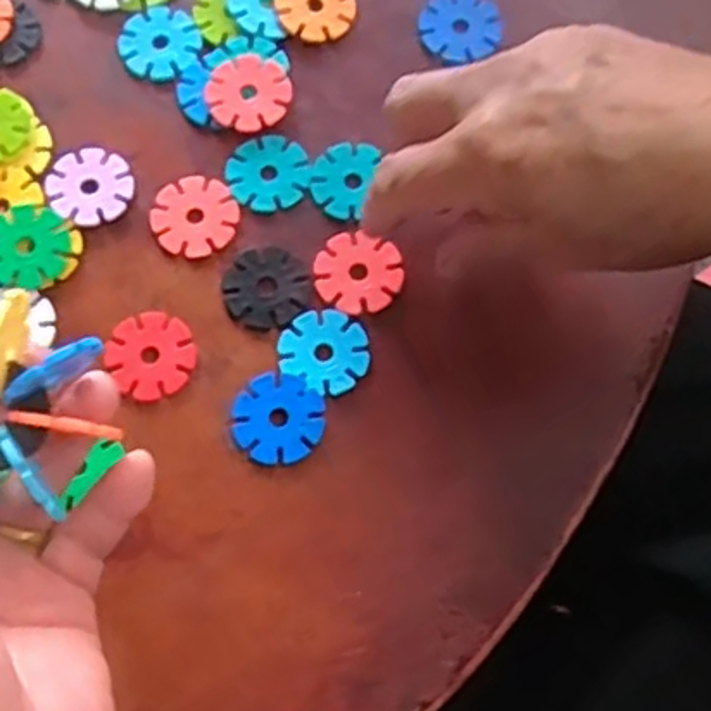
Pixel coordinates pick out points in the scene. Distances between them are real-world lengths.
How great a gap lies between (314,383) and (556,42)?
0.136 metres

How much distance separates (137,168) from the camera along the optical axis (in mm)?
370

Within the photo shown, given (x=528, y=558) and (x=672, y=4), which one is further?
(x=672, y=4)

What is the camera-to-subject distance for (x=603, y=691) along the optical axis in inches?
12.88

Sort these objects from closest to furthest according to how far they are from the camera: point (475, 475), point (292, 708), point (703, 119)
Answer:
point (703, 119), point (292, 708), point (475, 475)

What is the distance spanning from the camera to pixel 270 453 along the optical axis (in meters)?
0.335

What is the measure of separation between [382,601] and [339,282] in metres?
0.115

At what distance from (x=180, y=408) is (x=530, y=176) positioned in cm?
14.8

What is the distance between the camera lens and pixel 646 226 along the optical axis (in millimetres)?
267

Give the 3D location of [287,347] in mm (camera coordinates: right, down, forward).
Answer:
(-24, -3, 349)

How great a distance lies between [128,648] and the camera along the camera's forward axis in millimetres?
312

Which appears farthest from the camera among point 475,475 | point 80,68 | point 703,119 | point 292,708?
point 80,68

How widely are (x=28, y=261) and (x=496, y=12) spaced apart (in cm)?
20.4

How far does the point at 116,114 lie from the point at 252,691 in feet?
0.723

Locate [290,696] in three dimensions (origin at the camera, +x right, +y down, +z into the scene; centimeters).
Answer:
(-2.1, 10.9, 30.8)

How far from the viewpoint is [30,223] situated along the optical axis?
1.171 ft

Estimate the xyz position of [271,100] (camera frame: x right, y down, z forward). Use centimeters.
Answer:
(-3.2, -9.7, 37.3)

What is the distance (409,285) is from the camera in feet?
1.171

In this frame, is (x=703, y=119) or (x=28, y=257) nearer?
(x=703, y=119)

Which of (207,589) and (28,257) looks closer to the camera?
(207,589)

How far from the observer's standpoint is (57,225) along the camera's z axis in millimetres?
358

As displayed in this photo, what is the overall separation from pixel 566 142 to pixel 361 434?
12.6 centimetres

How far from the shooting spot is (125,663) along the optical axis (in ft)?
1.017
